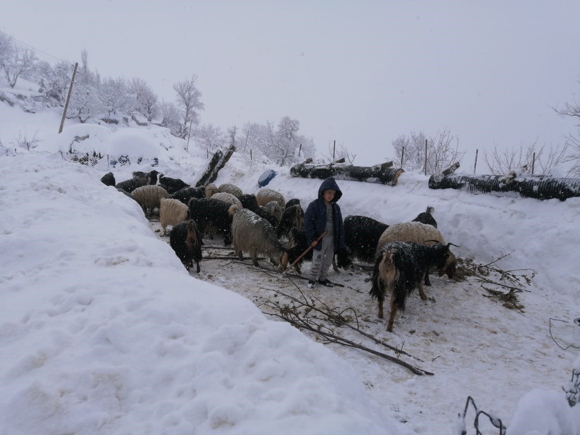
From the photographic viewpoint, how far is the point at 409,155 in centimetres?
3031

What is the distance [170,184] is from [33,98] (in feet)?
126

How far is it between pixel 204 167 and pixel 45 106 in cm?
3578

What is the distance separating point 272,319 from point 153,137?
27.0 metres

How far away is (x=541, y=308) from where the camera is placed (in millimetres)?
4551

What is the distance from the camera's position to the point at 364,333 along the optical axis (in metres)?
3.78

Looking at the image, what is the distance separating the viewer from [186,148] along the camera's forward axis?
115ft

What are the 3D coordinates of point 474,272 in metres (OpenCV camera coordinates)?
(3.52, 1.06, 5.73)

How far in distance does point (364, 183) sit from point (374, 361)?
7340 mm

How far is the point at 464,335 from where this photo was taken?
394 cm

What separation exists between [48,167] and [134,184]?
16.9 feet

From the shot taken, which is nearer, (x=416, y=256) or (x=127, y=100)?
(x=416, y=256)

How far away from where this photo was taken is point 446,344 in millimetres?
3742

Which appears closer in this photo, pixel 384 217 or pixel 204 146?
pixel 384 217

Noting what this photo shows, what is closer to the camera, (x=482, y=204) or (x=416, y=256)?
(x=416, y=256)

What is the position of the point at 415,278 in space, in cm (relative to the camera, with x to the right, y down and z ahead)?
(179, 87, 431)

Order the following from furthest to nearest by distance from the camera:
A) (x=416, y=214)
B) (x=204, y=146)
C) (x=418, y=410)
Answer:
(x=204, y=146), (x=416, y=214), (x=418, y=410)

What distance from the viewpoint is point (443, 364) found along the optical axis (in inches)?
130

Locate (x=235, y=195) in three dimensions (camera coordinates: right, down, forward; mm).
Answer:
(-2105, -859, 11508)

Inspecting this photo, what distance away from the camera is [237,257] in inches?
289

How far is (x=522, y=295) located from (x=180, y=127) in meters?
56.6

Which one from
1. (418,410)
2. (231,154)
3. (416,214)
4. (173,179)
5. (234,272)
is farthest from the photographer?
(231,154)

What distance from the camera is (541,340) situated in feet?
12.5
